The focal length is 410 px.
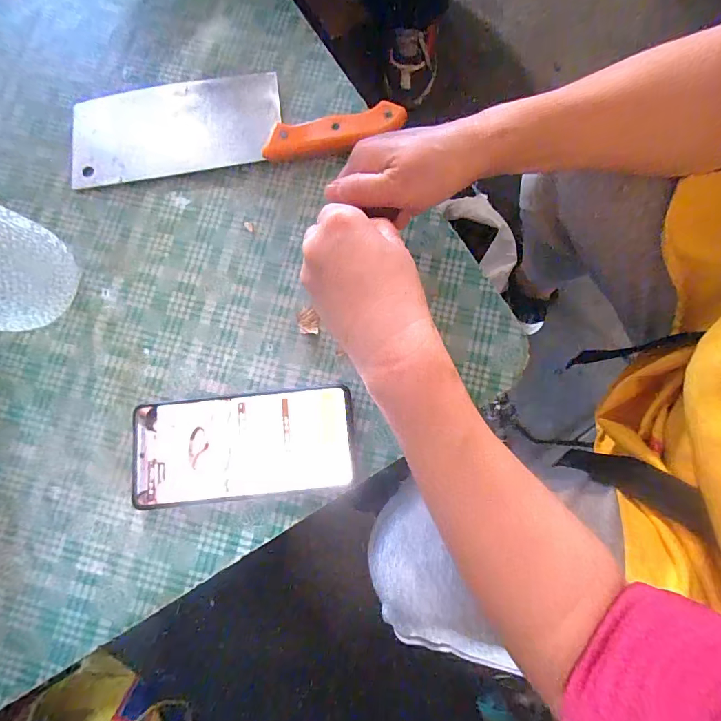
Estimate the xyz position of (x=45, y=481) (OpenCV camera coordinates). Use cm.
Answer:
(-24.1, 9.2, 31.9)

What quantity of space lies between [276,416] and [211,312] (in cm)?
10.5

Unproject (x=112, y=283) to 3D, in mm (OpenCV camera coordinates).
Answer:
(-208, -65, 345)

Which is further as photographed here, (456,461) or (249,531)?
(249,531)

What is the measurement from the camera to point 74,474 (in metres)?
0.320

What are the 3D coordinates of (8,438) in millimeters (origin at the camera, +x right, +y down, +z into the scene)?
(-274, 60, 325)

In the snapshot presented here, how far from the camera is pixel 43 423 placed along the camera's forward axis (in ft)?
1.069

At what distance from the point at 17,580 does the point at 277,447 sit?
211 mm

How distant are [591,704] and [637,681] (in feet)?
0.084

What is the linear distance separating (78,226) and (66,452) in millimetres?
189

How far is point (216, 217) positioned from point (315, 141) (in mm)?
108

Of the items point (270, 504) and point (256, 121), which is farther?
point (256, 121)

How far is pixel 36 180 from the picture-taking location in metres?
0.357

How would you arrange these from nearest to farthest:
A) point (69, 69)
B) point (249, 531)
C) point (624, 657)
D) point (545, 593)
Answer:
point (624, 657) < point (545, 593) < point (249, 531) < point (69, 69)

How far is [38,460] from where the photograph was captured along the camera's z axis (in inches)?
12.67

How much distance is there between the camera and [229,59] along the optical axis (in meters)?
0.377

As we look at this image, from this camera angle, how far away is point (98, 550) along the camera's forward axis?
30.9 cm

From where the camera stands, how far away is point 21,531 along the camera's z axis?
0.313m

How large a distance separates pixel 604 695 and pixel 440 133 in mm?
312

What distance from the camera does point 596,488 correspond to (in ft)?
1.161

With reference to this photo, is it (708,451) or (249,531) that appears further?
(249,531)

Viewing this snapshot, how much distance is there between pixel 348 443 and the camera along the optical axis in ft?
1.034

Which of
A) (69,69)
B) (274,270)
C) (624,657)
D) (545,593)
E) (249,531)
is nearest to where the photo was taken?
(624,657)
